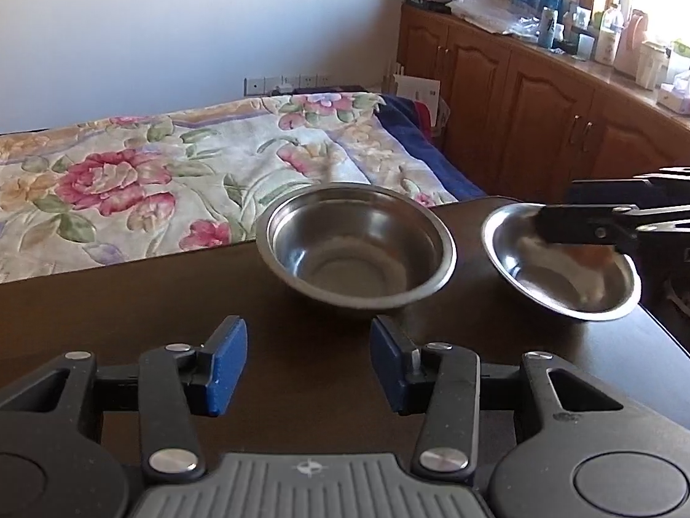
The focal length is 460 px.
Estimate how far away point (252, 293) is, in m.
0.311
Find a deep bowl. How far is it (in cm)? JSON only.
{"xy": [357, 253], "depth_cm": 34.4}
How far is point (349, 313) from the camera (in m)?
0.288
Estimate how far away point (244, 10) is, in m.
1.805
